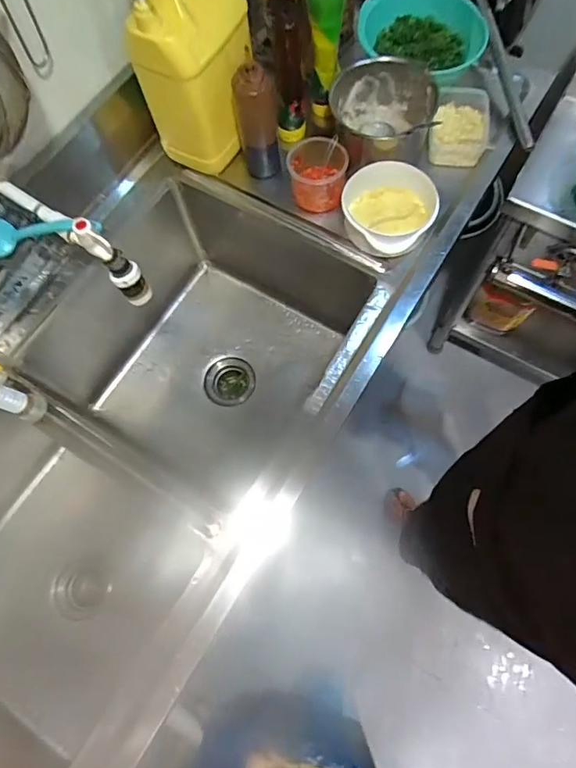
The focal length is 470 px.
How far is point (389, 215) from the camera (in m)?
0.726
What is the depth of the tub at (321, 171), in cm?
79.4
